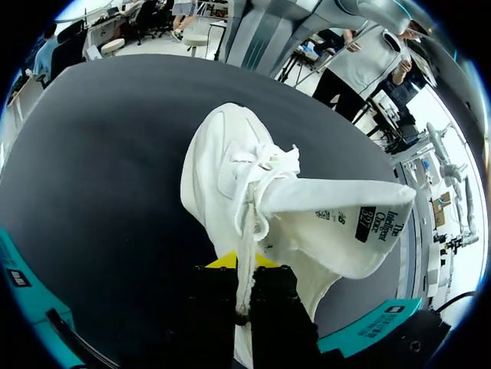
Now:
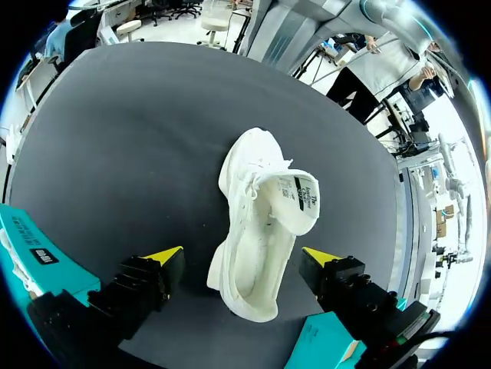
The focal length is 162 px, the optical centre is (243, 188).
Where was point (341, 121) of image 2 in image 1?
[328, 120]
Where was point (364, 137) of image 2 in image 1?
[354, 134]
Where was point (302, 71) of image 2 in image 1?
[284, 78]
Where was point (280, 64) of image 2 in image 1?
[259, 68]
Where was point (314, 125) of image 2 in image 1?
[300, 125]
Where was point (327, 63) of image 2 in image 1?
[308, 70]
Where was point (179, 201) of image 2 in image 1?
[143, 220]
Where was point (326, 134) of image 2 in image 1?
[314, 133]
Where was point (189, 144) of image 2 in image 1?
[155, 154]
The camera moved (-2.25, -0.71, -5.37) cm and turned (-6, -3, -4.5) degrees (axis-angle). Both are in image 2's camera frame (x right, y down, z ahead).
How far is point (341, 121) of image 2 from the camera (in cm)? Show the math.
Same point in image 1: (328, 120)
Lens distortion: too large to triangulate
Estimated depth ≈ 44.1 cm
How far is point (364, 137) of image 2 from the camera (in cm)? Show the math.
Same point in image 1: (354, 134)
Lens distortion: too large to triangulate
Estimated depth ≈ 47.9 cm
